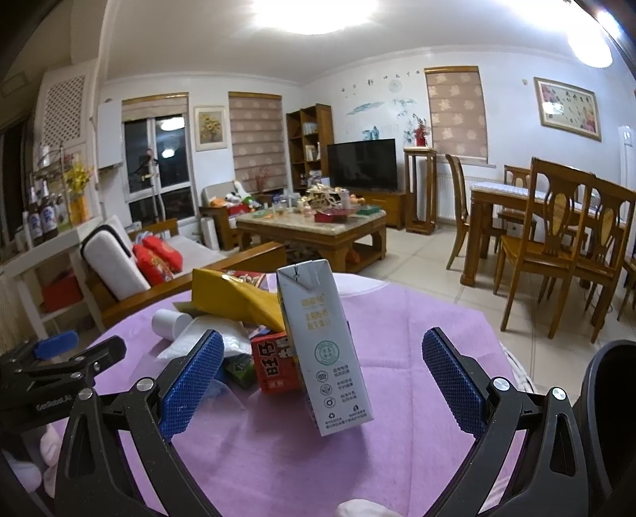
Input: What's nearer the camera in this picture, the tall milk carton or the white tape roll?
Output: The tall milk carton.
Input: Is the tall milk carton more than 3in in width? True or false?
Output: False.
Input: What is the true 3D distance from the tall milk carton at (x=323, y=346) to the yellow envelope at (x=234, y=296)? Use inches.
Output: Approximately 5.2in.
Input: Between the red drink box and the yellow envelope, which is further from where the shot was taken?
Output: The yellow envelope.
